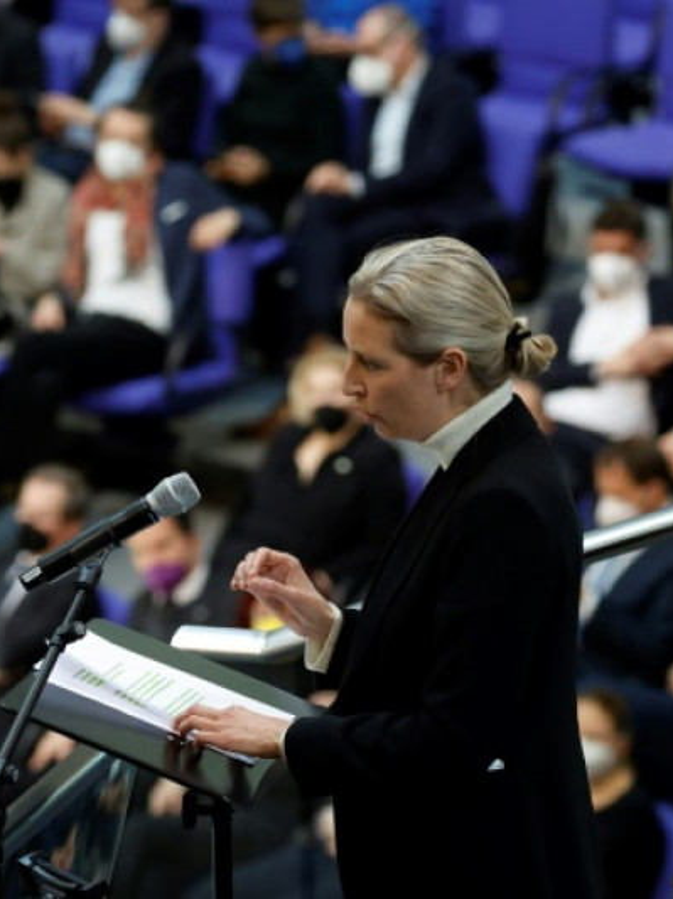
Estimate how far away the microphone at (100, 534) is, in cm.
462.9
